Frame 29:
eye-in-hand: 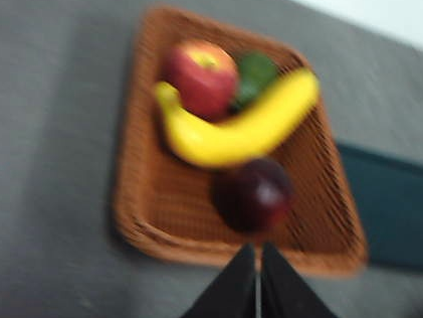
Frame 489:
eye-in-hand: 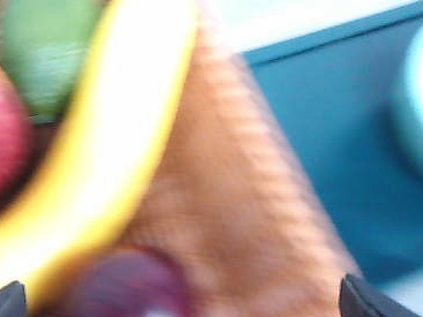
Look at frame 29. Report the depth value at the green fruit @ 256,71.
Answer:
0.455 meters
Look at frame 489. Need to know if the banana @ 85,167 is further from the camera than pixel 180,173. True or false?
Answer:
false
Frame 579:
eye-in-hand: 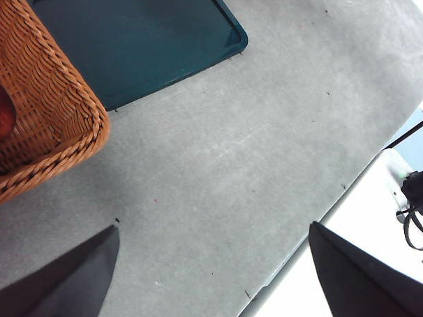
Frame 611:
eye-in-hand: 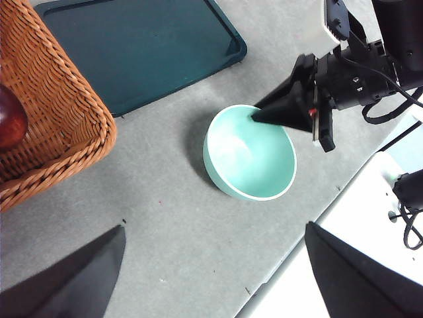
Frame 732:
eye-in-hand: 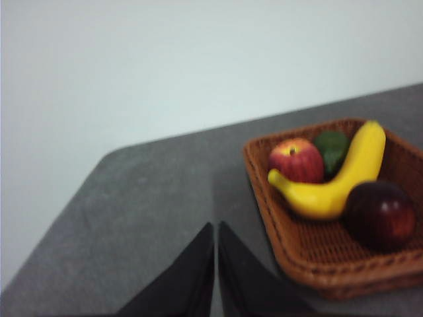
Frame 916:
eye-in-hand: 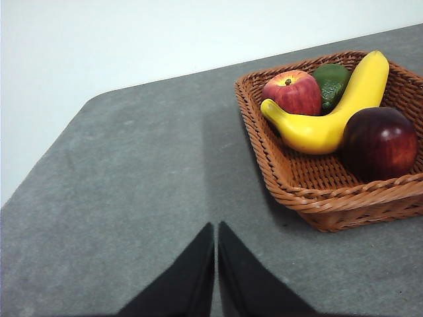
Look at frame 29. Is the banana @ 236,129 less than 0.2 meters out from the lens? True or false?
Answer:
false
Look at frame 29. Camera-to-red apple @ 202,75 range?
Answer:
0.398 meters
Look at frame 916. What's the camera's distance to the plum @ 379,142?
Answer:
0.251 meters
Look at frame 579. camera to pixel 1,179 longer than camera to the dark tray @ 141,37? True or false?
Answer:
false
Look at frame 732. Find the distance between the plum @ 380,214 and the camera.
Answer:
0.270 meters
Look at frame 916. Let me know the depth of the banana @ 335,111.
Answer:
0.321 meters
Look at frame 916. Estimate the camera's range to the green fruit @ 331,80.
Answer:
0.370 meters
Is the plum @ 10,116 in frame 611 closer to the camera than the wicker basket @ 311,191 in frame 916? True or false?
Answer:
false
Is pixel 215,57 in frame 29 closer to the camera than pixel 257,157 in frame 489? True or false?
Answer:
false
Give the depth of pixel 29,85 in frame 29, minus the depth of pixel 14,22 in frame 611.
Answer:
0.129 meters
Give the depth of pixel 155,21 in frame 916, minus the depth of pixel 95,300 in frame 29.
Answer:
0.323 meters
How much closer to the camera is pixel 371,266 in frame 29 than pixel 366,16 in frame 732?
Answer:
0.232 meters
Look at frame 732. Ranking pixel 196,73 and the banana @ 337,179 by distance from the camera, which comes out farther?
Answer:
pixel 196,73
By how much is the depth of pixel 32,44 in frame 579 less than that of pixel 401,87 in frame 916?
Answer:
0.048 meters
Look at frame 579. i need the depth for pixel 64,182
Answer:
0.309 meters
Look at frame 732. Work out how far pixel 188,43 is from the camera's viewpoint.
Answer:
0.663 meters
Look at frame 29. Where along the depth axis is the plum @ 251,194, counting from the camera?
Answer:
0.354 meters
